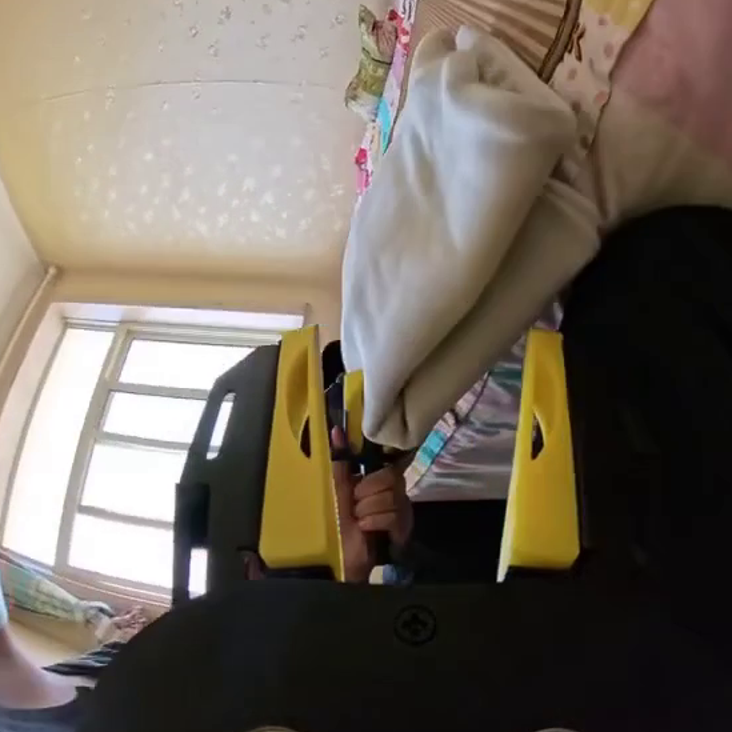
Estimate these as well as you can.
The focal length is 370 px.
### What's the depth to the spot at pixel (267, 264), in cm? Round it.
I'd say 257 cm.

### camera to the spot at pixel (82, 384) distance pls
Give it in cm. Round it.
Its depth is about 246 cm.

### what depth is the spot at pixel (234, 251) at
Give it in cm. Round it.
Estimated at 247 cm.

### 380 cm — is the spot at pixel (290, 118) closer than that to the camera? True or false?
true

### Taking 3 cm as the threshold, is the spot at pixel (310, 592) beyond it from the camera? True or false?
true

